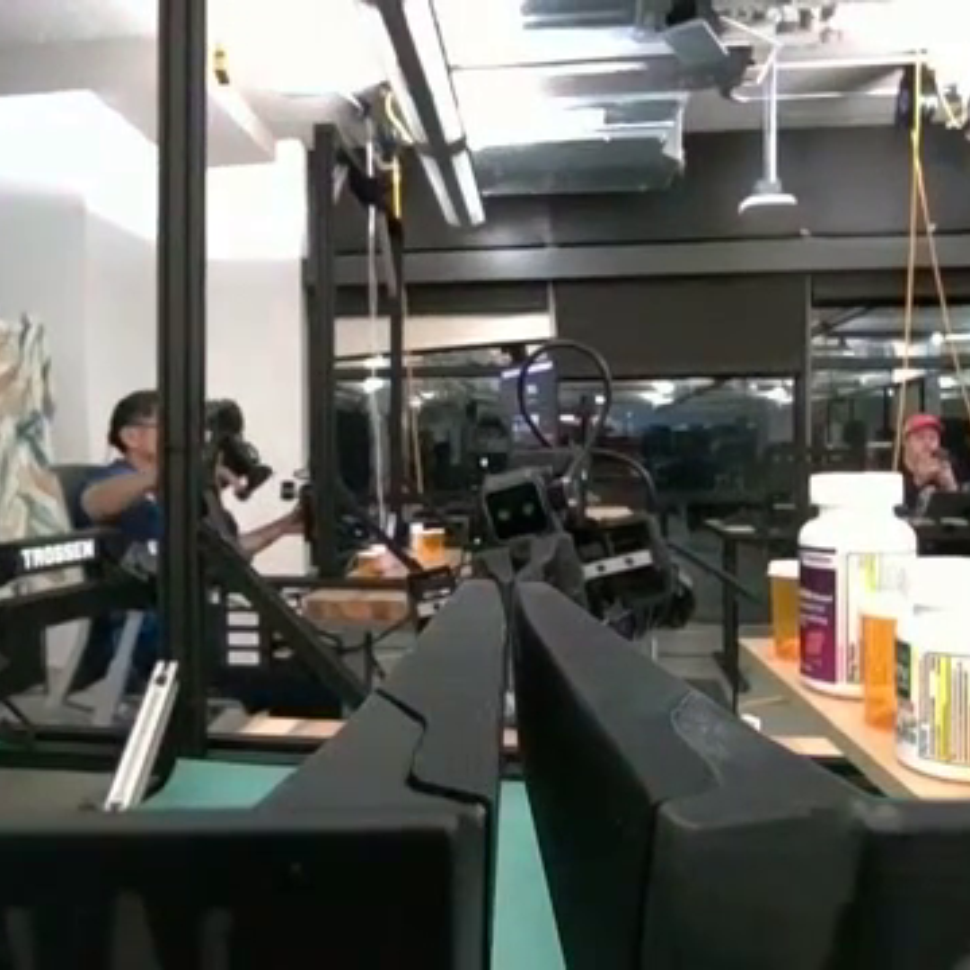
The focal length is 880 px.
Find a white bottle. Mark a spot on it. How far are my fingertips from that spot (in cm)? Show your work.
Where the fingertips would meet: pixel (525, 634), depth ≈ 10.9 cm
White bottle: pixel (855, 540), depth ≈ 51.0 cm
Forward = object depth − fingertip depth = 51.0 − 10.9 = 40.1 cm
Right of the fingertips ≈ 23.1 cm
Down from the fingertips ≈ 1.4 cm
Total distance = √(forward² + right² + down²) = √(40.1² + 23.1² + 1.4²) = 46.3 cm
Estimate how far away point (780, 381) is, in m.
4.216
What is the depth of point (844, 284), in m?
4.182
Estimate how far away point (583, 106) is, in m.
3.266
